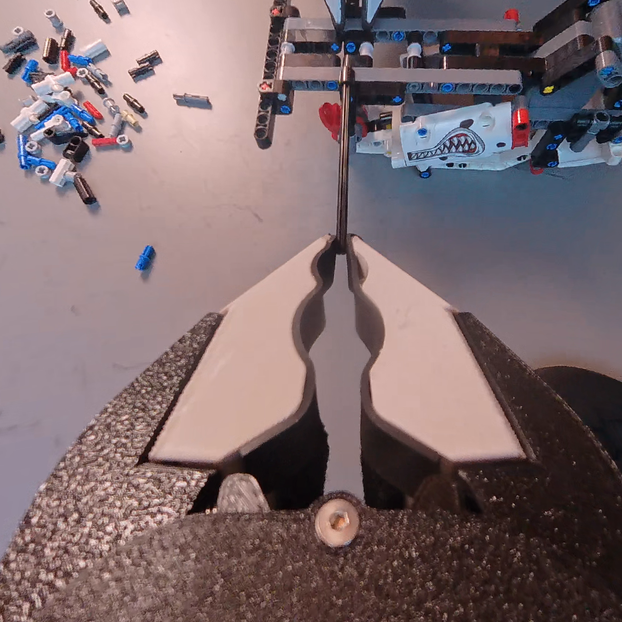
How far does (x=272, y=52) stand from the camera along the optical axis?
0.189 m

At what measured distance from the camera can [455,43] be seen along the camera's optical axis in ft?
0.564

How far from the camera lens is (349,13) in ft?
0.588

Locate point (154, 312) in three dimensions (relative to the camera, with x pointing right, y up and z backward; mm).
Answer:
(-88, 1, -231)

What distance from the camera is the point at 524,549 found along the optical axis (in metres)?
0.049

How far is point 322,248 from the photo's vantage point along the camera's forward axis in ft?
0.408

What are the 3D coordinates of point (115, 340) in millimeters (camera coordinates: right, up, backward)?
(-108, -15, -230)

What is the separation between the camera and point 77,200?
0.819 feet

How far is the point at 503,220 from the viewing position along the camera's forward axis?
0.226 meters

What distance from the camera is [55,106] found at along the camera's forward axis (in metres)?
0.260

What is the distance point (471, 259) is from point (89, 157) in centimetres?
25.2

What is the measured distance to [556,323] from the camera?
21.1 cm

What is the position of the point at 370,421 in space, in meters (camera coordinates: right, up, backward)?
(0.012, -0.021, -0.074)

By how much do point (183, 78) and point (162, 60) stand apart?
0.022 m

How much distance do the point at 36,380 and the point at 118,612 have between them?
219 millimetres

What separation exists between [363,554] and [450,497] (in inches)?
0.64
